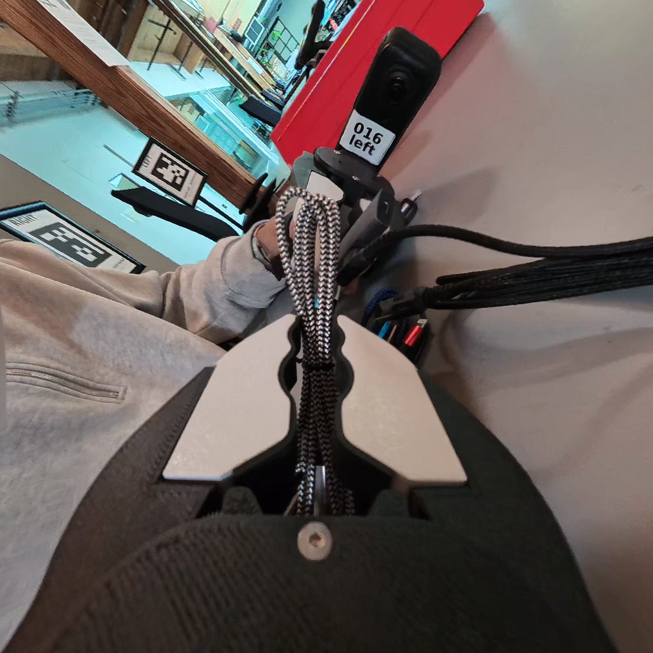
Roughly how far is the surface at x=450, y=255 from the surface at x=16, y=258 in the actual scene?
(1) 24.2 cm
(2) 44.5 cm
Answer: 2
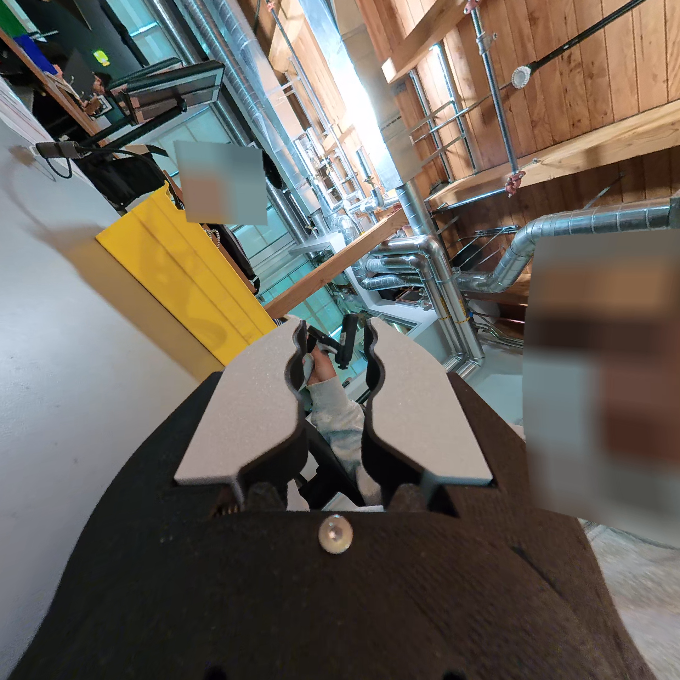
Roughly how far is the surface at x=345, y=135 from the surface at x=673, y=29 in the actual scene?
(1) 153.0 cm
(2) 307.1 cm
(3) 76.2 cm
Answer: 2
